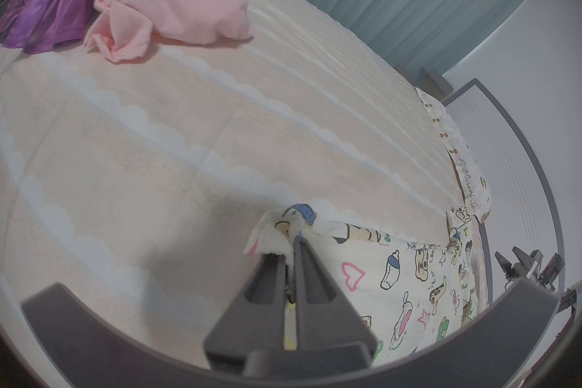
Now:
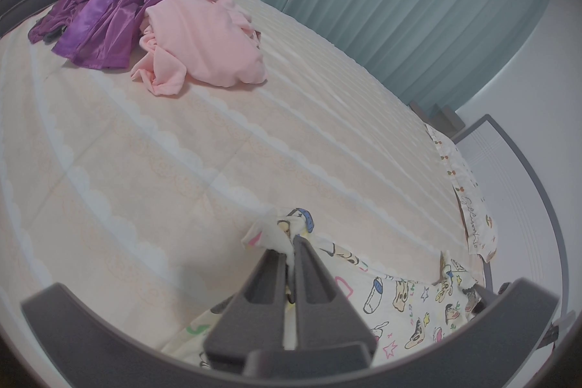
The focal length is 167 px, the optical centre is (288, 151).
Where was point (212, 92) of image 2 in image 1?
[188, 51]
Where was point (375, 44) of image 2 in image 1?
[359, 6]
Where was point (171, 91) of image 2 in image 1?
[134, 54]
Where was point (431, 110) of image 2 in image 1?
[418, 73]
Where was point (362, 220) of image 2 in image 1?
[380, 188]
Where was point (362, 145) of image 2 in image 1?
[365, 106]
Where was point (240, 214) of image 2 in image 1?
[247, 204]
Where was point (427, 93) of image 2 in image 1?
[414, 57]
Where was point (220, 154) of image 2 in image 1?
[207, 126]
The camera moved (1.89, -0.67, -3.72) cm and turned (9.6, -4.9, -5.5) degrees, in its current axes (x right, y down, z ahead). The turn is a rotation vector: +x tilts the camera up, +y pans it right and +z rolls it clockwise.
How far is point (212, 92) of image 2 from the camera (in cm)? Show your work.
In image 1: (188, 51)
Lens distortion: too large to triangulate
Estimated depth ≈ 18.9 cm
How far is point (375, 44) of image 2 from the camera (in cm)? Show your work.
In image 1: (359, 6)
Lens distortion: too large to triangulate
Estimated depth ≈ 100.7 cm
